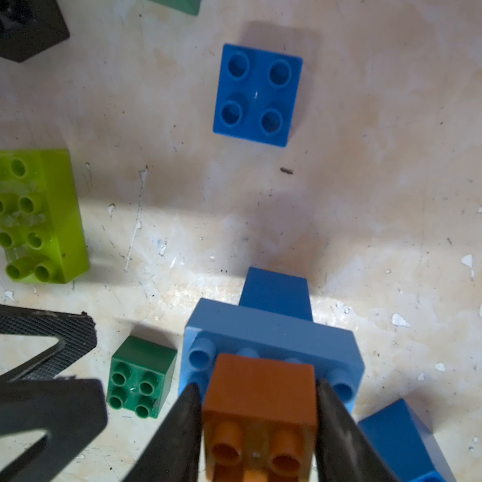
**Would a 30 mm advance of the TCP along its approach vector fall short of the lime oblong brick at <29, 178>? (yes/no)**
yes

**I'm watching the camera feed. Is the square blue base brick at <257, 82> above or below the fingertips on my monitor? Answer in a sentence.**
In the photo, the square blue base brick at <257, 82> is above the fingertips.

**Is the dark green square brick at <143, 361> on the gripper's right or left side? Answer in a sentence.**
To line up with the dark green square brick at <143, 361>, the gripper must shift left.

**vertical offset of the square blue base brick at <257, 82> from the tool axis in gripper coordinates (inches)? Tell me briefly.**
Go 3.5 in up.

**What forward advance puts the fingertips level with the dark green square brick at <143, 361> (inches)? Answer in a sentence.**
The axial distance from the jaws to the dark green square brick at <143, 361> is 2.0 in.

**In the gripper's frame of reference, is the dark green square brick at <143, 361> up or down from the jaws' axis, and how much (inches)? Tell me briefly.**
The gripper should go 1.7 in down.

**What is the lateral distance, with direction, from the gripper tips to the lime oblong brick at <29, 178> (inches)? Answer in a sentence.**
In the left-right direction, the lime oblong brick at <29, 178> is displaced from the claw by 4.2 in to the left.

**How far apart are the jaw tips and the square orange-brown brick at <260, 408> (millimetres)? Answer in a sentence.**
The separation between the fingertips and the square orange-brown brick at <260, 408> measures 19 mm.

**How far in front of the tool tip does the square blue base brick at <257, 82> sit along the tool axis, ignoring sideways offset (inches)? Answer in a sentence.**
To be level with the square blue base brick at <257, 82>, the gripper must still advance 2.5 in.

